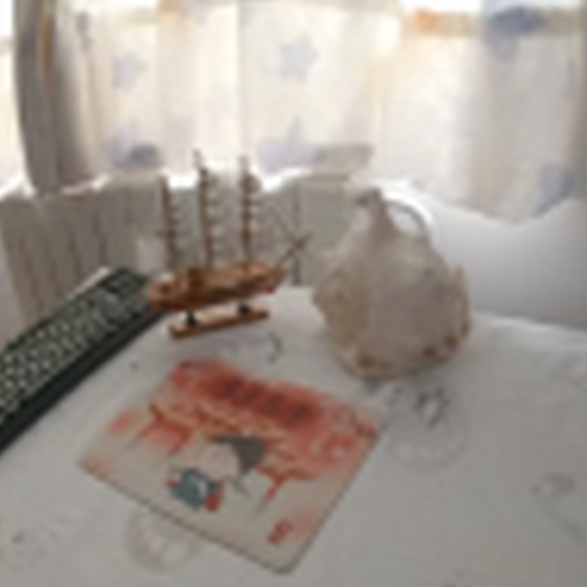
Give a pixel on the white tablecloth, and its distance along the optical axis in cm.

(483,527), 41.8 cm

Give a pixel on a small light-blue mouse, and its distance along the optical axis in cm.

No small light-blue mouse in this image

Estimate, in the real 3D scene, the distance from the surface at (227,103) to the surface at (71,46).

31.3 cm

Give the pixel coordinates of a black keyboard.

(46,359)

